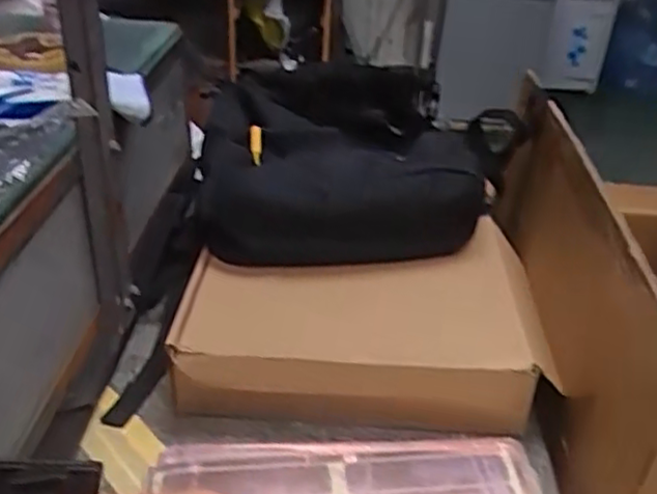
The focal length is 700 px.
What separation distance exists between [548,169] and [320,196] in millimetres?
247

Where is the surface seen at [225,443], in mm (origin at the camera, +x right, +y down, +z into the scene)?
(-91, 174, 622)

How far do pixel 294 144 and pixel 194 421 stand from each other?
34.5 cm

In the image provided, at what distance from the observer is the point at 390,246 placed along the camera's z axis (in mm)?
756

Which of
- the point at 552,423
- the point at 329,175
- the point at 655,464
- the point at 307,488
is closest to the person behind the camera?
the point at 655,464

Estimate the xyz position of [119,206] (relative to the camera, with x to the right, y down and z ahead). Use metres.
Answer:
(-0.188, -0.037, 0.634)

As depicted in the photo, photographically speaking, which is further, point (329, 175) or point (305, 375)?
point (329, 175)

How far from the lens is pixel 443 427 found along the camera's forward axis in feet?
2.105

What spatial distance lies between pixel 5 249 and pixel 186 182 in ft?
1.424

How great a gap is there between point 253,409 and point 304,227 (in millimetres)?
196

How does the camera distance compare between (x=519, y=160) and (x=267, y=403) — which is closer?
(x=267, y=403)

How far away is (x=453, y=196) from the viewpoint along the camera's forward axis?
2.425ft

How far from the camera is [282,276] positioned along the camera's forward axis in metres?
0.726

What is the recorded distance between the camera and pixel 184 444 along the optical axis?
61.1cm

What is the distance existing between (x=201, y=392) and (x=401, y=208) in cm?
28.4

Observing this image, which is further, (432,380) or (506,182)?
(506,182)

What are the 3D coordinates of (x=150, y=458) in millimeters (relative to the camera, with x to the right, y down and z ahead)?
(-151, 179, 596)

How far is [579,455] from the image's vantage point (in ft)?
1.940

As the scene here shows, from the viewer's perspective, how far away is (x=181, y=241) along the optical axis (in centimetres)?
79.4

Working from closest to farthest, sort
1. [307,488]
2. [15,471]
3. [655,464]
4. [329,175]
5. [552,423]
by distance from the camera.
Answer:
[15,471] → [655,464] → [307,488] → [552,423] → [329,175]

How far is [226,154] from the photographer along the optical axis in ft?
2.698

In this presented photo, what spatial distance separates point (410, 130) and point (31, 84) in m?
0.434

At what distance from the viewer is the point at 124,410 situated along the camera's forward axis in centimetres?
65.3
